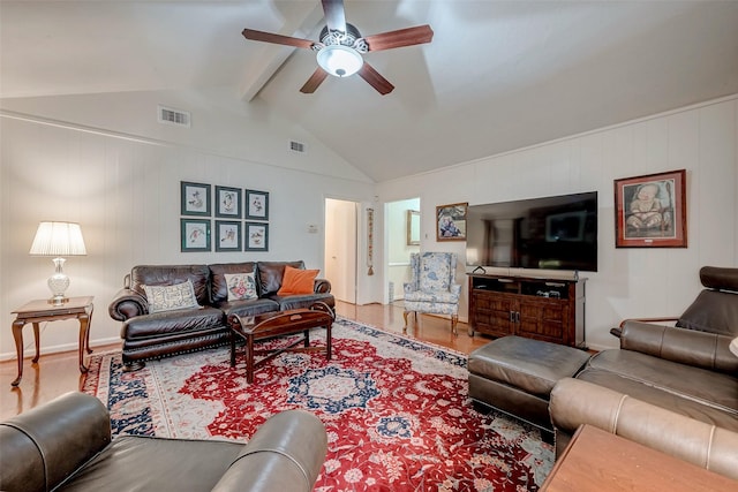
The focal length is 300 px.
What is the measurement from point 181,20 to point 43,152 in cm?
216

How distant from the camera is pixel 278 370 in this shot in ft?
8.87

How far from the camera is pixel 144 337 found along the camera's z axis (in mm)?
2756

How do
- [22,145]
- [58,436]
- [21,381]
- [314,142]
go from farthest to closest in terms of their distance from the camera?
[314,142] → [22,145] → [21,381] → [58,436]

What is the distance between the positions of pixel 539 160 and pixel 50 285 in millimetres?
5507

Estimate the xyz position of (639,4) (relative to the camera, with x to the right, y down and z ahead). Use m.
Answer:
(1.94, -1.74, 2.13)

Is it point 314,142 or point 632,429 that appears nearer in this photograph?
point 632,429

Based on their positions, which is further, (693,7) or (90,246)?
(90,246)

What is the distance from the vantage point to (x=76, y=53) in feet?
8.36

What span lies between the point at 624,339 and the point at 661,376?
491 mm

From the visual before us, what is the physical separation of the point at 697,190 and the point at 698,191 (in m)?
0.01

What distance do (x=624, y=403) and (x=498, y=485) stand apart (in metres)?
0.78

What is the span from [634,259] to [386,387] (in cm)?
290

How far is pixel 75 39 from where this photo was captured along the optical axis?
2.35 metres

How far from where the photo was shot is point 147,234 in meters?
3.73

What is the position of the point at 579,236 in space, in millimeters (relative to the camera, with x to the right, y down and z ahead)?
(2250, -99, 3184)

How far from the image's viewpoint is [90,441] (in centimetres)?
99

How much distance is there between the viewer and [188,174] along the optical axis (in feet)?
13.2

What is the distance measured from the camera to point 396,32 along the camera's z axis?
2.06 metres

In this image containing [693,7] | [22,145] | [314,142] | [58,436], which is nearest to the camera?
[58,436]

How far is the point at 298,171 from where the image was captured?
5.06 meters

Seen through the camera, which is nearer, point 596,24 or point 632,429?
point 632,429

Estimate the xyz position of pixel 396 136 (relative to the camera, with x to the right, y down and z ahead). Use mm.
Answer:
(410, -1657, 4504)
